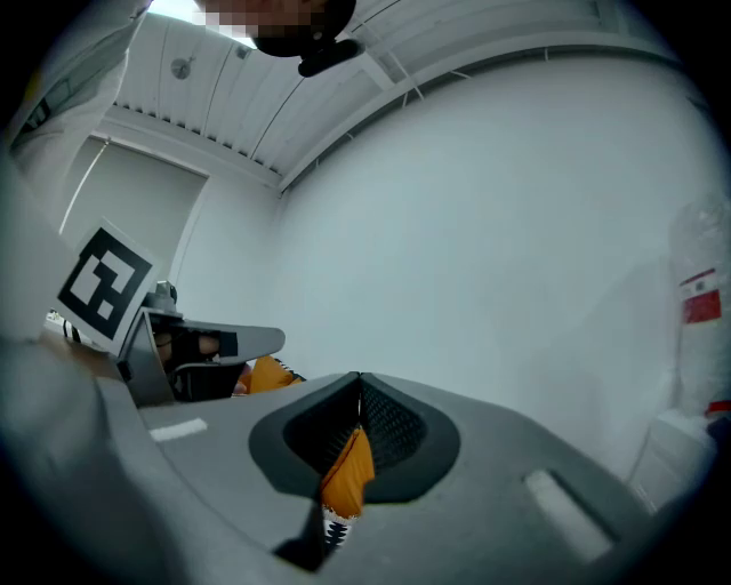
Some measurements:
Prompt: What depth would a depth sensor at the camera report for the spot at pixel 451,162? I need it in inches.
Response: Approximately 24 in

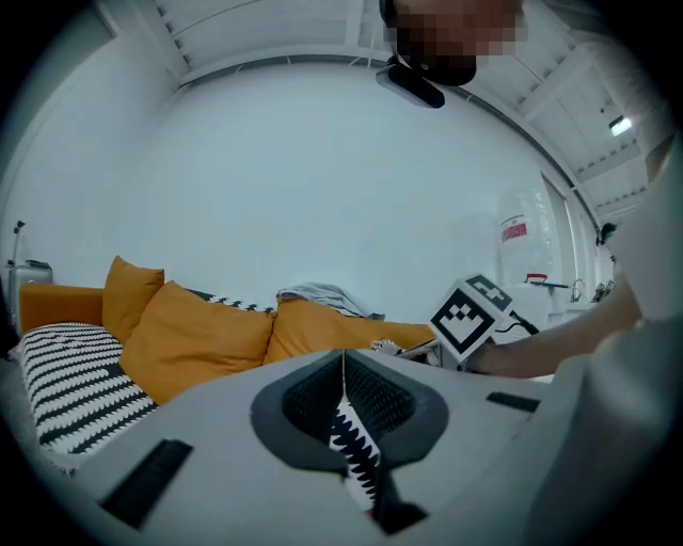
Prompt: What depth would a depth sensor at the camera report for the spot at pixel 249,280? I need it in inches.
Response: Approximately 22 in

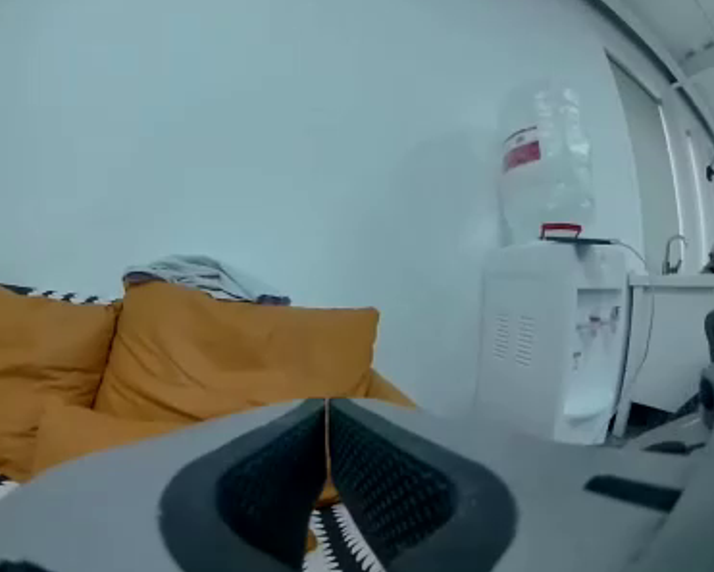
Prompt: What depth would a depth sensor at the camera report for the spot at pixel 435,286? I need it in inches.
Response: Approximately 30 in

